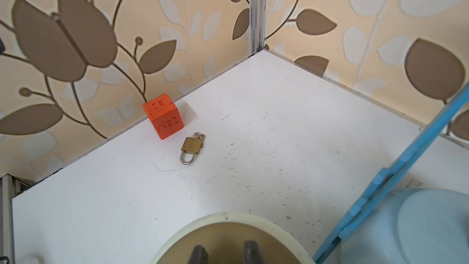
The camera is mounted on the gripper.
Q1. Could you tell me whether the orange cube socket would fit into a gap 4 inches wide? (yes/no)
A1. Yes.

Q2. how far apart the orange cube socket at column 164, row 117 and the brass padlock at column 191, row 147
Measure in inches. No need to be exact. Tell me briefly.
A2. It comes to 3 inches.

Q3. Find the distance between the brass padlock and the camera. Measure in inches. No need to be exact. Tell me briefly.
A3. Roughly 16 inches.

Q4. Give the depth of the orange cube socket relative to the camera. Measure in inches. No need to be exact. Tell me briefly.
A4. Depth: 16 inches.

